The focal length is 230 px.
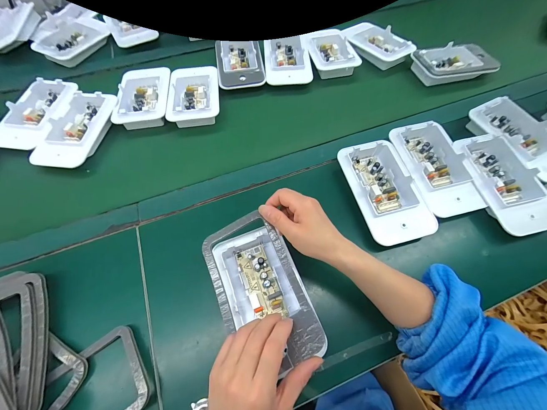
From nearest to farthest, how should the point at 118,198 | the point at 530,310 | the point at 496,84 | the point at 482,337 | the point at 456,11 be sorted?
the point at 482,337 < the point at 118,198 < the point at 496,84 < the point at 530,310 < the point at 456,11

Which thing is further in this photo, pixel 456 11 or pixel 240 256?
pixel 456 11

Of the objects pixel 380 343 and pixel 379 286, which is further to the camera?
pixel 380 343

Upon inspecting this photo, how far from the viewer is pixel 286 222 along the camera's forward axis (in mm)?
273

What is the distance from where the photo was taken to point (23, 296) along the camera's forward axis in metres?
0.302

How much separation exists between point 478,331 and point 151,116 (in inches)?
22.83

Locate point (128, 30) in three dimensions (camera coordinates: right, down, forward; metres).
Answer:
(-0.393, -0.472, 0.634)

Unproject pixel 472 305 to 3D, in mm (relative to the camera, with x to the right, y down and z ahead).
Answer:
(204, 103, 241)

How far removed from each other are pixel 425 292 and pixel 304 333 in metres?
0.145

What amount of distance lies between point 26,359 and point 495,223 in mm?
655

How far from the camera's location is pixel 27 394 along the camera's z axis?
258 millimetres

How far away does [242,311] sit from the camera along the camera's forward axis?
0.311m

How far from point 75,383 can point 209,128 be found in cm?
43.8

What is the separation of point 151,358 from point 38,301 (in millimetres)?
166

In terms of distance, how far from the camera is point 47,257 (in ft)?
1.152

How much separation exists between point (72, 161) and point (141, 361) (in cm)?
35.6

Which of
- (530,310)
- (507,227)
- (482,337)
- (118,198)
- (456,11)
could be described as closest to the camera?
(482,337)

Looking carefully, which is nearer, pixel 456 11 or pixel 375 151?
pixel 375 151

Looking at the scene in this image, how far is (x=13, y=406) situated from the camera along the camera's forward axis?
0.813 ft

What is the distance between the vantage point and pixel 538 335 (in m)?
0.644

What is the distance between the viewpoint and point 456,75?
502mm

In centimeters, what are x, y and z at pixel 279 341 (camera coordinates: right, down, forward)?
(0.6, 12.3, 21.2)

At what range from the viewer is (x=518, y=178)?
1.258ft
